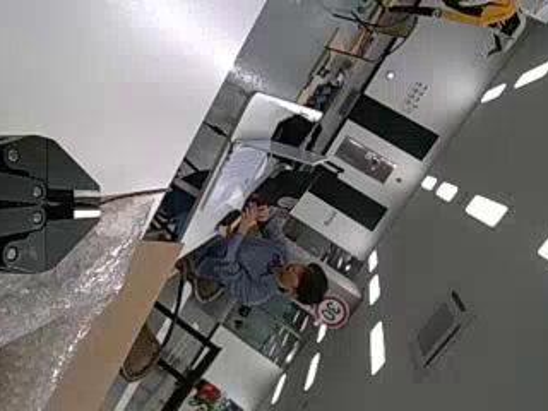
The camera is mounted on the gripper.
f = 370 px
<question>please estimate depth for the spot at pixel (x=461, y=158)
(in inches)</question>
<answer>It's 312.6 in away.</answer>
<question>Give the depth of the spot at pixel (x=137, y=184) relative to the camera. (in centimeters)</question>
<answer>It's 47.4 cm away.</answer>
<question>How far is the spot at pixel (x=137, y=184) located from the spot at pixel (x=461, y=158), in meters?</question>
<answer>Looks like 8.546 m.</answer>
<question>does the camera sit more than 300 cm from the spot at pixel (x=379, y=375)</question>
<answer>Yes</answer>
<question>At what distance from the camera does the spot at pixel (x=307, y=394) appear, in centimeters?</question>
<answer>749.8 cm or so.</answer>
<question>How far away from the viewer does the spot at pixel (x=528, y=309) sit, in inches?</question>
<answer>Roughly 118.3 in from the viewpoint.</answer>
